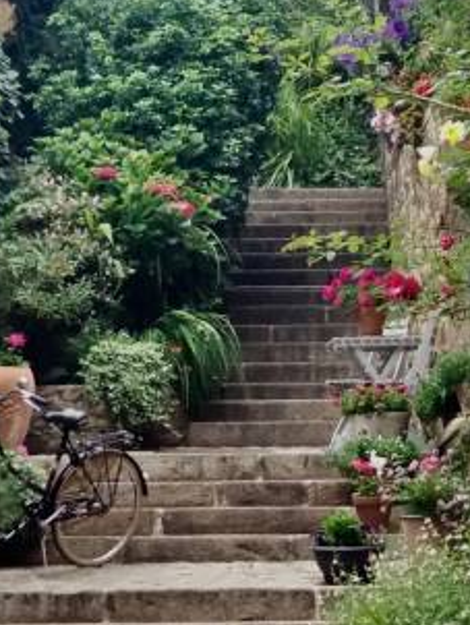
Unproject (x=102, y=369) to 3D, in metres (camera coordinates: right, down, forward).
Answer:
(-0.95, 0.41, 10.37)

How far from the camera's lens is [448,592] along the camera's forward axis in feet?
16.1

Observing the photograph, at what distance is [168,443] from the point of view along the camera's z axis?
1062 cm

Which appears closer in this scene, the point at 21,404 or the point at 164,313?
the point at 21,404

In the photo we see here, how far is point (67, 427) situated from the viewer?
820 cm

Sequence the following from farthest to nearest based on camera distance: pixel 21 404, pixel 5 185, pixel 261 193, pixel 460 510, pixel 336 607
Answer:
pixel 261 193
pixel 5 185
pixel 21 404
pixel 460 510
pixel 336 607

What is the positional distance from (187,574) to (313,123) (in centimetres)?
937

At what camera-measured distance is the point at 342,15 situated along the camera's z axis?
18.9 feet

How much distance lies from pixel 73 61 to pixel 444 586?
875cm

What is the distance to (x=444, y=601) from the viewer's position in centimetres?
482

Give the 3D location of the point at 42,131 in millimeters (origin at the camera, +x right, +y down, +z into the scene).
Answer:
(-1702, -1595, 12867)

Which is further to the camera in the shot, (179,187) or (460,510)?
(179,187)

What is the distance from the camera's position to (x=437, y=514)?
7485 mm

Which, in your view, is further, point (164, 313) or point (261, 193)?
point (261, 193)

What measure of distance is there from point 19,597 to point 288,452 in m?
3.15

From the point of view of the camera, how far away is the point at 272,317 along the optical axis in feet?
40.8

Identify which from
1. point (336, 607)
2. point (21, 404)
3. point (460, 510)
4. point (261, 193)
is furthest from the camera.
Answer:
point (261, 193)

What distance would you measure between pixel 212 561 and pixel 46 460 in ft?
4.31

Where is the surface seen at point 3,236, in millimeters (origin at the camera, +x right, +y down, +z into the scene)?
(-1712, -557, 10687)

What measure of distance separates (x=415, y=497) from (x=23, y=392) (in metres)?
2.56

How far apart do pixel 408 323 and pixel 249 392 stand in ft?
7.24

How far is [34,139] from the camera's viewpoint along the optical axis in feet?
39.5

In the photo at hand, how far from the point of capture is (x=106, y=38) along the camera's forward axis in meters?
12.9
